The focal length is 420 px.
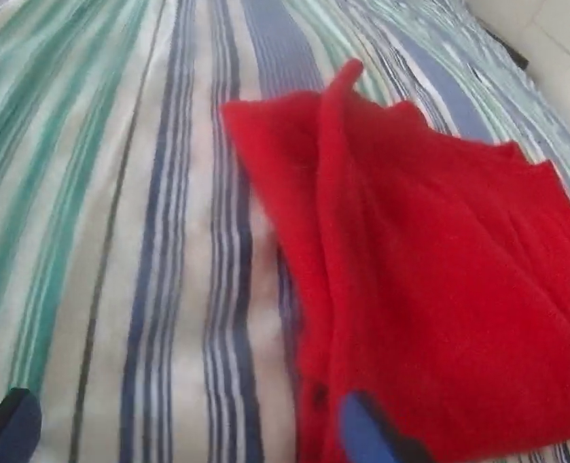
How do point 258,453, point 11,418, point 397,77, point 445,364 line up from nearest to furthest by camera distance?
point 11,418, point 258,453, point 445,364, point 397,77

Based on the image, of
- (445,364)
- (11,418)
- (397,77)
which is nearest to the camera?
(11,418)

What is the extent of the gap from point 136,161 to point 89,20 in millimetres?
160

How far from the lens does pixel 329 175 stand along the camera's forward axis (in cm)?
18.0

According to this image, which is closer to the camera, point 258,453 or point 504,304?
point 258,453

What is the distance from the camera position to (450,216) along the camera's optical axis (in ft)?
0.689

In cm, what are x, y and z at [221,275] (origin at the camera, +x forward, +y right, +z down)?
(15.5, -2.4, 1.6)

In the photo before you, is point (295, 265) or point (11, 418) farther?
point (295, 265)

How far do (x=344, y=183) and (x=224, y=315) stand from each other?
7.7 centimetres

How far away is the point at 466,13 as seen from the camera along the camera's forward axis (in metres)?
1.117

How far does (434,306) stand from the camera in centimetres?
16.9

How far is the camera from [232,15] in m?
0.330

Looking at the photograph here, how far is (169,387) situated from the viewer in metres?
0.121

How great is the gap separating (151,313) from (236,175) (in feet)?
0.266

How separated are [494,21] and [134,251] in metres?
2.163

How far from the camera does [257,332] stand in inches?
5.80

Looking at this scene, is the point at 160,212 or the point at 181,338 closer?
the point at 181,338

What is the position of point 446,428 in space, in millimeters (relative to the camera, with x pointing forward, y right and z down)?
(140, 66, 71)

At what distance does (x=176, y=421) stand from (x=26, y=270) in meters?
0.071

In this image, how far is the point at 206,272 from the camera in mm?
152

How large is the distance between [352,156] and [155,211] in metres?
0.110

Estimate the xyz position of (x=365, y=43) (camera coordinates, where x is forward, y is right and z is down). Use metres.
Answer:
(0.410, 0.093, -0.198)

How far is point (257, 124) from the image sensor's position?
19.8 centimetres
